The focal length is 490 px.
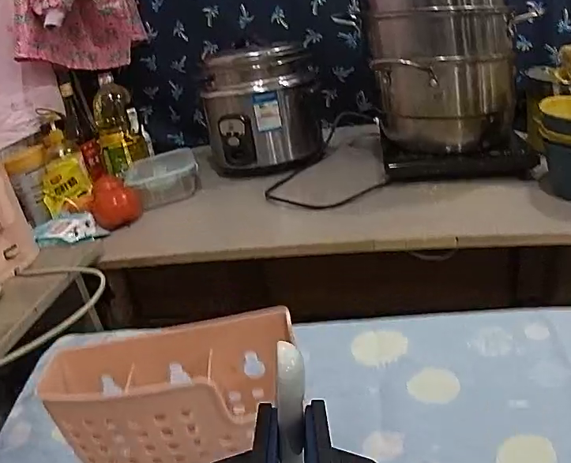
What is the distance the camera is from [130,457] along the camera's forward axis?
1.030ft

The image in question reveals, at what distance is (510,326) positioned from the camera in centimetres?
48.9

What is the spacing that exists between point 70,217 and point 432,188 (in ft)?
2.195

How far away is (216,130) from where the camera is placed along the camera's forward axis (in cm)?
98.2

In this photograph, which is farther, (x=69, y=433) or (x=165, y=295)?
(x=165, y=295)

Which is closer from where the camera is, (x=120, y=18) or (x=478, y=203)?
(x=478, y=203)

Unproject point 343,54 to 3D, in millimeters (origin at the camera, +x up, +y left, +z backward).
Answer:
(437, -140, -1144)

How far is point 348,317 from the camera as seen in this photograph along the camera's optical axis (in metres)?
0.851

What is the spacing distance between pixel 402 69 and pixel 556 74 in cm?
36.9

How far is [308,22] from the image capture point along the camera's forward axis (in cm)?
111.1

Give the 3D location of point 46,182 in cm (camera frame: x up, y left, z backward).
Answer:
(11.7, 50.6, -95.2)

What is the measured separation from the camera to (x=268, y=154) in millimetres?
977

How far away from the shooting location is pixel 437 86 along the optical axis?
0.762 metres

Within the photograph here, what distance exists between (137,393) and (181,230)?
55.3cm

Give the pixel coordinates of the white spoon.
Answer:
(291,393)

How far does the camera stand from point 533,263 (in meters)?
0.764

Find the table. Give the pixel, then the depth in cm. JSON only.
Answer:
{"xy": [527, 401], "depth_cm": 38.6}

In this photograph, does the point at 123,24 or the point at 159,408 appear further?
the point at 123,24

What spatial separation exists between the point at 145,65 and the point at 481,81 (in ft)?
2.916
